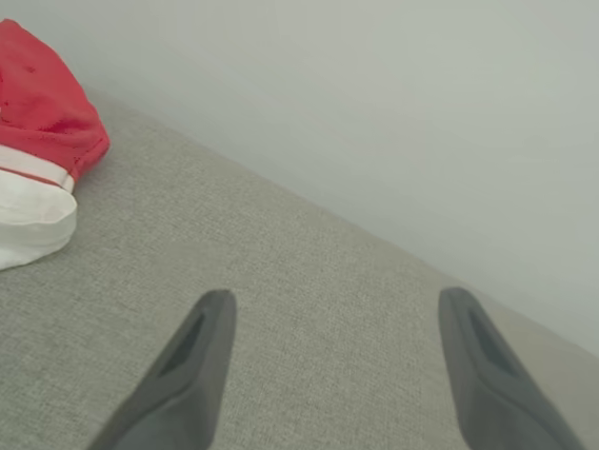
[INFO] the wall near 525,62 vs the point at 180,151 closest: the point at 180,151
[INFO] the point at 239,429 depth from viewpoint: 24 centimetres
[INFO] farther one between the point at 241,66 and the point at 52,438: the point at 241,66
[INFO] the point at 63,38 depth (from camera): 64 centimetres
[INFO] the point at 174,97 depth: 64 centimetres
